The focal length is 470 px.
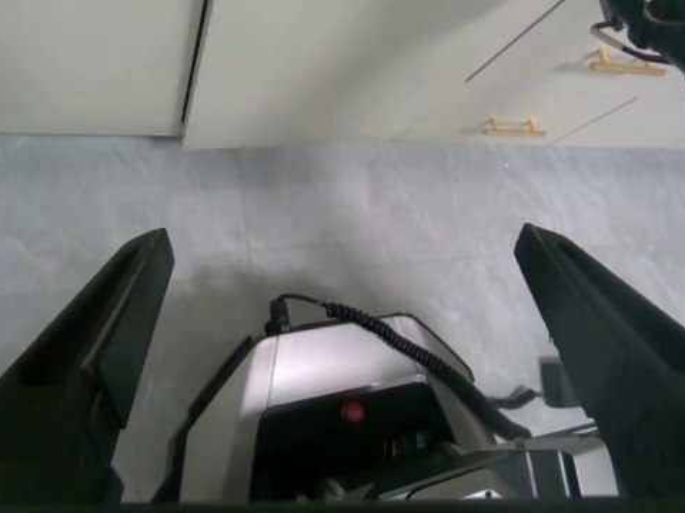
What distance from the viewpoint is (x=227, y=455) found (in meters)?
0.545

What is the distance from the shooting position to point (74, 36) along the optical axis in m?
0.470

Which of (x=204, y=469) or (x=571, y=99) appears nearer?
(x=204, y=469)

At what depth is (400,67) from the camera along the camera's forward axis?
2.165 ft

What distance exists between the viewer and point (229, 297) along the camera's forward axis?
0.829 meters

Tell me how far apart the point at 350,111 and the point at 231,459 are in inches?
21.60

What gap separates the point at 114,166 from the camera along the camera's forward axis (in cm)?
78.5

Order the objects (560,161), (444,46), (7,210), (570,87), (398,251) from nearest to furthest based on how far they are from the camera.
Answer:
(444,46), (7,210), (570,87), (398,251), (560,161)

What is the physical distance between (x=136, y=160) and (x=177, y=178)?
77mm

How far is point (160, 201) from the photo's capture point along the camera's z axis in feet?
2.656

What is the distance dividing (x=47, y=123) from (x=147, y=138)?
209mm

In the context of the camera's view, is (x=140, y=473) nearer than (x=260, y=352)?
No

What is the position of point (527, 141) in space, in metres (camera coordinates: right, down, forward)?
(0.443, -0.277, 1.151)

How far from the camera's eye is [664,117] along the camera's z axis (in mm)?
1057

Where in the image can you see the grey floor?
[30,214]

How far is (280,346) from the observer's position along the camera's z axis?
1.956 feet

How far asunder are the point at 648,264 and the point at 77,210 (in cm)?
140.3

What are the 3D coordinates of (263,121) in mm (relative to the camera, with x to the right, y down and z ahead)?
(-127, -216, 741)
